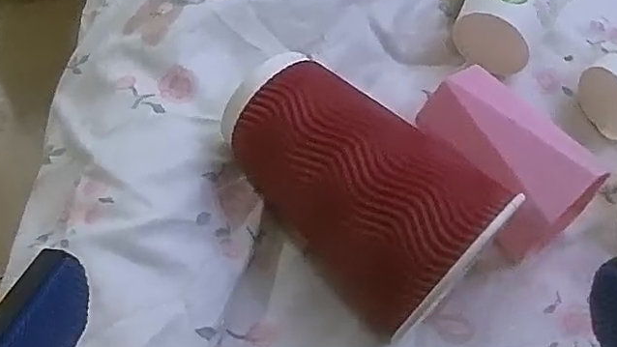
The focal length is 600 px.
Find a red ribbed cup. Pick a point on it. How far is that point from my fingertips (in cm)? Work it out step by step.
Where the fingertips would meet: pixel (336, 243), depth ≈ 13.1 cm
Red ribbed cup: pixel (390, 211), depth ≈ 22.9 cm
Ahead = object depth − fingertip depth = 22.9 − 13.1 = 9.8 cm
Right of the fingertips ≈ 2.1 cm
Down from the fingertips ≈ 1.4 cm
Distance = √(ahead² + right² + down²) = √(9.8² + 2.1² + 1.4²) = 10.1 cm
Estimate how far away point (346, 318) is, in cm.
26.5
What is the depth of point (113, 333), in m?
0.218
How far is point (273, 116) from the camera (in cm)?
26.1
